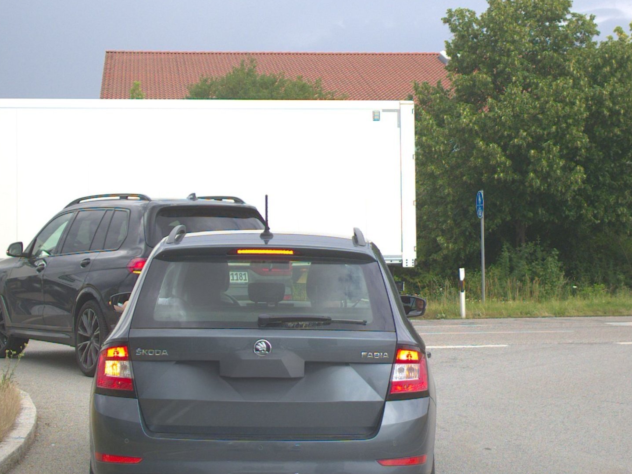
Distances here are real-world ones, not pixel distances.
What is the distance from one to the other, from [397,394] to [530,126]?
32173 mm

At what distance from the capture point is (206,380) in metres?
6.29

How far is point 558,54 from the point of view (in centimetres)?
3939

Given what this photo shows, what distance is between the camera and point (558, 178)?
3754cm

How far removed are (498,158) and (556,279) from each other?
3555mm

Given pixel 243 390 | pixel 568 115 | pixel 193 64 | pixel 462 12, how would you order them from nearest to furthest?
pixel 243 390 < pixel 568 115 < pixel 462 12 < pixel 193 64

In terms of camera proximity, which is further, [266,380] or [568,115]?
[568,115]

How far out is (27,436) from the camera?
977 centimetres

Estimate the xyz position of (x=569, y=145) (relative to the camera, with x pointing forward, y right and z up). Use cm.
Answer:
(3734, 630, 227)

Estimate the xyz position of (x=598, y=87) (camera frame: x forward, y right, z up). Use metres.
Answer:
(37.63, 7.08, 3.73)

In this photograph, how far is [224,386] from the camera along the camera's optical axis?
6.62 metres

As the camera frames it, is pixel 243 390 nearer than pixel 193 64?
Yes

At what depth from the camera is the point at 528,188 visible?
38.0 m

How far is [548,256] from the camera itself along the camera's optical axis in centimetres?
3968

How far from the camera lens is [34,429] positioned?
10.2 m

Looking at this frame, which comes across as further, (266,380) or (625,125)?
(625,125)

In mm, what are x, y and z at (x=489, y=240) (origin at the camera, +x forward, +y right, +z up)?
(39189, 4535, -90)

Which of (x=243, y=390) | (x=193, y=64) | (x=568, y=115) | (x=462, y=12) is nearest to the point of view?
(x=243, y=390)

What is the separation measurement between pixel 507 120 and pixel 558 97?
1.41 metres

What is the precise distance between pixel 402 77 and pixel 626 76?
24.7 meters

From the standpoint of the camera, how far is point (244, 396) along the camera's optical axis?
6.50m

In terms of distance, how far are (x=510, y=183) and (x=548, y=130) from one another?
1.67 metres

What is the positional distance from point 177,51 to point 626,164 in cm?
3249
